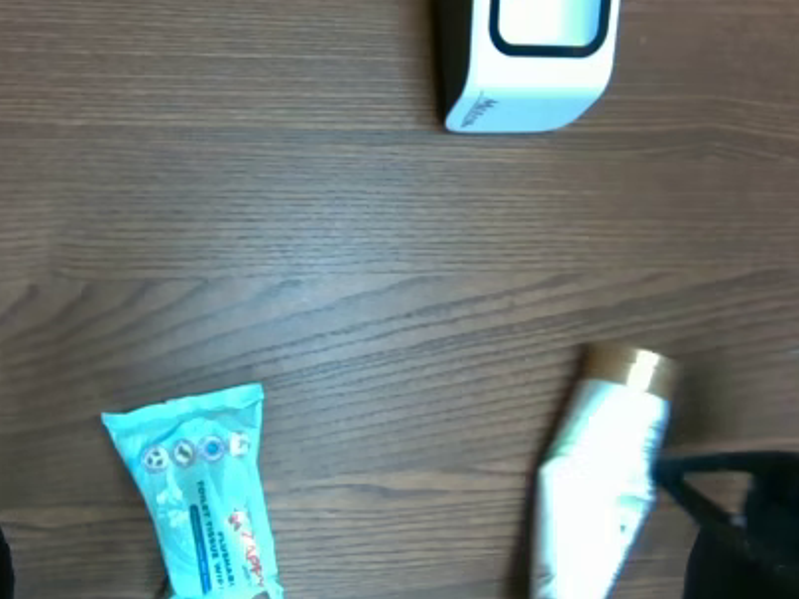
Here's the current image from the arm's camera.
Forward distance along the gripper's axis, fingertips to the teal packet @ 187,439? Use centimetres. About 21.8 cm.
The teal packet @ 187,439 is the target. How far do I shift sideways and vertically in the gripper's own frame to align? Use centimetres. Go 8.3 cm left and 13.5 cm down.
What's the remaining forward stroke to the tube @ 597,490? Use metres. About 0.239 m.
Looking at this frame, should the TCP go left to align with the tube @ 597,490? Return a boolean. false
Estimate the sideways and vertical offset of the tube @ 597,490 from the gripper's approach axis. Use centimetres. Move the gripper 15.8 cm right and 18.8 cm down.
